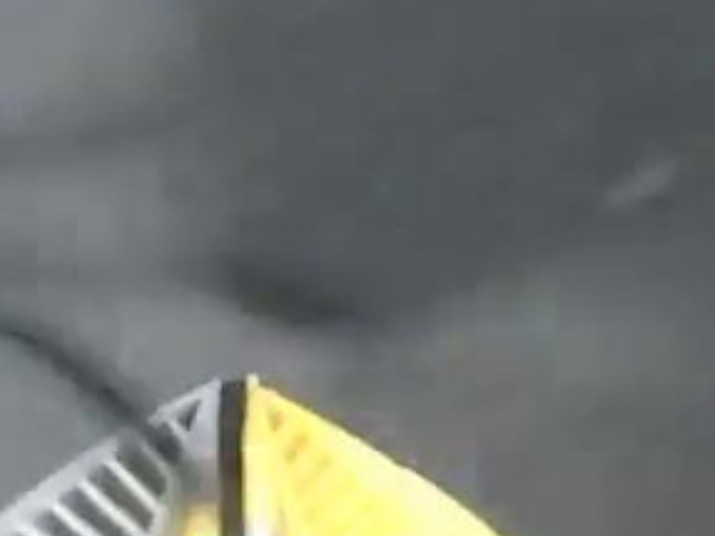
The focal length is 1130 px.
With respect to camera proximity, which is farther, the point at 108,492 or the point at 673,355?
the point at 673,355

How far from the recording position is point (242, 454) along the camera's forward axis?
12.0 cm

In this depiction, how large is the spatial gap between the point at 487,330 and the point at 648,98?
0.100ft

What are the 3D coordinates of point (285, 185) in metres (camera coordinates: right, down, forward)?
(-0.008, -0.009, 0.124)

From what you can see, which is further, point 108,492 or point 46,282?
point 46,282

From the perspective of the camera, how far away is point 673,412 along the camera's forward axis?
13.1cm

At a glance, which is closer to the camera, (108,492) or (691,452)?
(108,492)

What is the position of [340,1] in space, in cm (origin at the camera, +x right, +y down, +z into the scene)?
(-0.2, -2.8, 11.7)

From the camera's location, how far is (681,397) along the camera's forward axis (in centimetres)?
13.0

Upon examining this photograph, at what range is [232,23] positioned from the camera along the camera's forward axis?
0.386ft

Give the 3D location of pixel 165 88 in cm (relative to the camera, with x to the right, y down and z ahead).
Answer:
(-2.1, -1.9, 12.0)

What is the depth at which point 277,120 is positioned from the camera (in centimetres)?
12.1

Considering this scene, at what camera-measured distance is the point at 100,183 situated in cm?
12.5

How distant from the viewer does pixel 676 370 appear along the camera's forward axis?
129mm

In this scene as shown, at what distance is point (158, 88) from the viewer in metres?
0.121

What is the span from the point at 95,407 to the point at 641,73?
0.073 meters

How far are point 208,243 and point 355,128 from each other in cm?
2.1

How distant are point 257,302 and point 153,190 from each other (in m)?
0.017

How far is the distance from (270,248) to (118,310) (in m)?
0.020

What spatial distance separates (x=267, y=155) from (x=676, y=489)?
0.200 ft

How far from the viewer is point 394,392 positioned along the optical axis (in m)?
0.132
